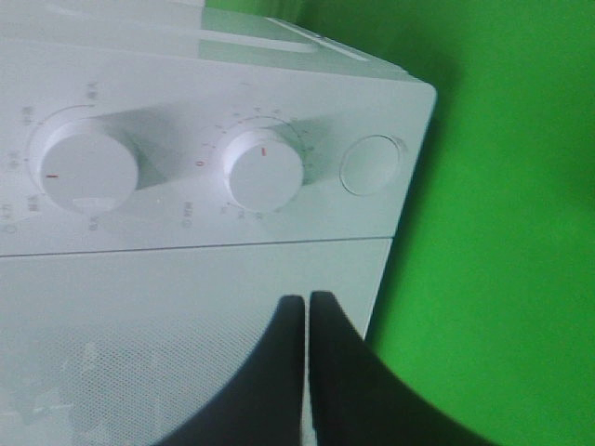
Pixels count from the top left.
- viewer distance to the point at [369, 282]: 28.4 centimeters
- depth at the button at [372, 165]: 24.2 centimeters
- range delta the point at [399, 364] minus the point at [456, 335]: 4.6 centimeters
